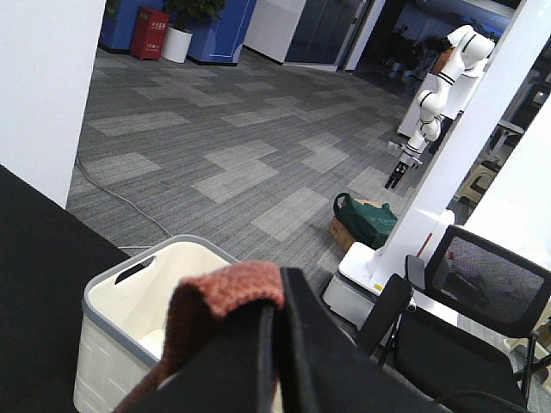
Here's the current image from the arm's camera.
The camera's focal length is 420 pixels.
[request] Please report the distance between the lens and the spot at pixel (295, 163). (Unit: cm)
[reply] 377.3 cm
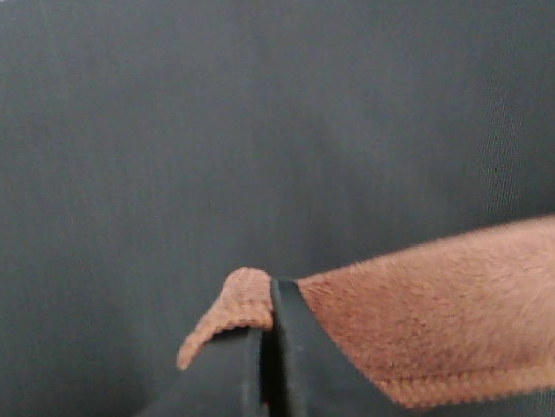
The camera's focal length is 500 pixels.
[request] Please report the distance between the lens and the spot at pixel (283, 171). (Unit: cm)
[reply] 39.3 cm
